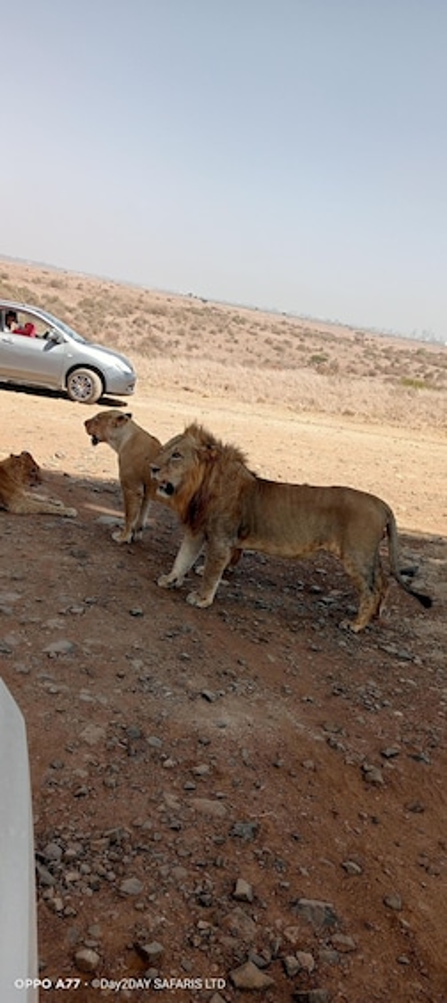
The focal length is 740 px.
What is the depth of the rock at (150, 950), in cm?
278.1
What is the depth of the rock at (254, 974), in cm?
278.5
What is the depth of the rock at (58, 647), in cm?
493.8
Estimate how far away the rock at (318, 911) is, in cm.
316.4
